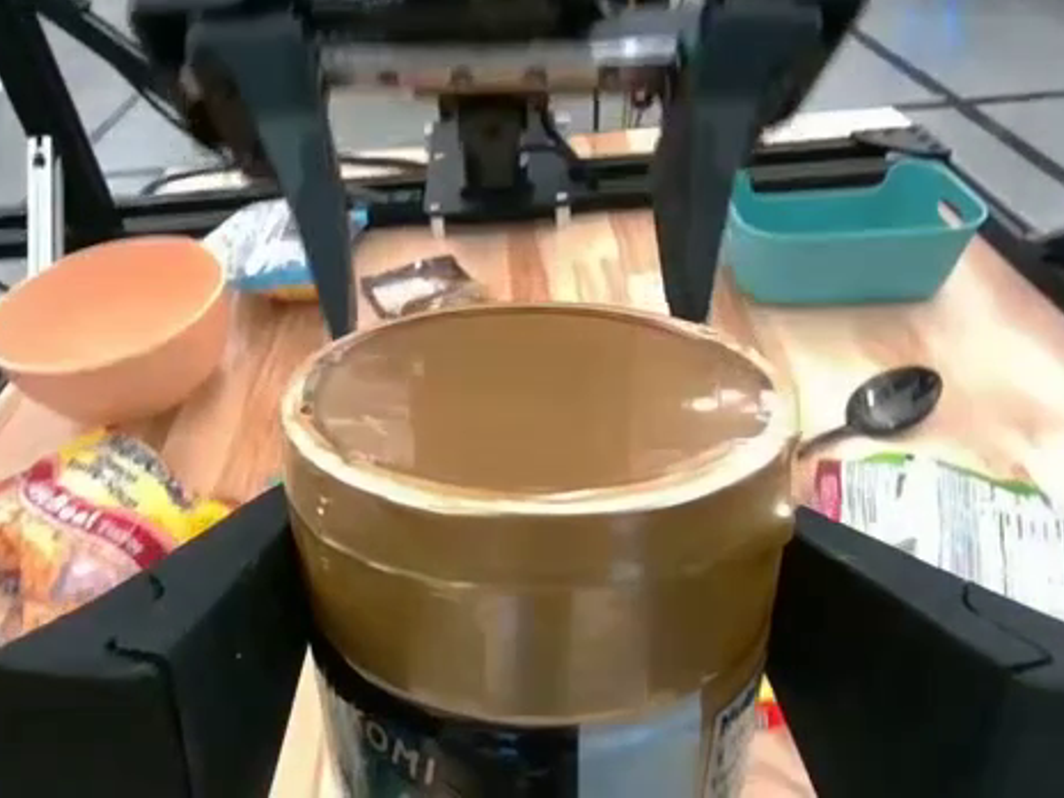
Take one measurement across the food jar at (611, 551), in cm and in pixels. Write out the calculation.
Actual span: about 5.0 cm
Opposite edges: (301, 551), (780, 551)
Apparent span = 780 - 301 = 479 px
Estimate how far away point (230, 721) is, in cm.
7.2
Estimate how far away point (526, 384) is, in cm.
9.2
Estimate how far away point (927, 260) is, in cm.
47.9
